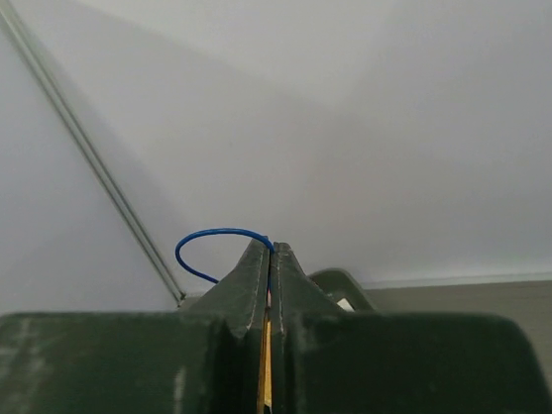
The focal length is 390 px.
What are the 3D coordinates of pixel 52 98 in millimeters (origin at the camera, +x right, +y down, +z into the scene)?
(-525, -254, 902)

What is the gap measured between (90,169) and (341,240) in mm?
640

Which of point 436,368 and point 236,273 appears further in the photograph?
point 236,273

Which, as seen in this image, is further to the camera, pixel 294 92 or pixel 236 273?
pixel 294 92

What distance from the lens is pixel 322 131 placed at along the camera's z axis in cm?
72.2

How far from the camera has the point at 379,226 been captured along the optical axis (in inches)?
30.78

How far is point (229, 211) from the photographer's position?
913 mm

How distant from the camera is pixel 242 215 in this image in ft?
2.966

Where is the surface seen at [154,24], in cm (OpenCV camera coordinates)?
(-23.3, -35.0, 73.6)

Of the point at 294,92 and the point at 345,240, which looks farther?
the point at 345,240

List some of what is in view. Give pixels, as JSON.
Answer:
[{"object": "blue cable", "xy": [207, 232]}]

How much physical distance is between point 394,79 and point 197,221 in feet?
1.873

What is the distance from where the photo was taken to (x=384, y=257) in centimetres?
81.4

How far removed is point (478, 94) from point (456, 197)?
185mm

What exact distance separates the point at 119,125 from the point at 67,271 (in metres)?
0.357

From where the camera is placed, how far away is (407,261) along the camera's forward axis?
799 millimetres

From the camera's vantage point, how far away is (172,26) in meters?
0.724

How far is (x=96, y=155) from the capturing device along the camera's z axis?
0.971m
